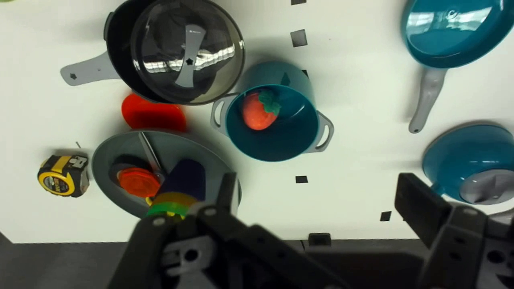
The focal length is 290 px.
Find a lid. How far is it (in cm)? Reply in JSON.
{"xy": [188, 46], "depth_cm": 28.8}
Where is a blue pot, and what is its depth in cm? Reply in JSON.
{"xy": [468, 159], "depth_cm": 39.9}
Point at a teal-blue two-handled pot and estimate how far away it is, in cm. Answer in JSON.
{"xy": [291, 137], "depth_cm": 40.6}
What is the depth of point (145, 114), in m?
0.439
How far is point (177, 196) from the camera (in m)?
0.411
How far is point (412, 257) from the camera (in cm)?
9.4
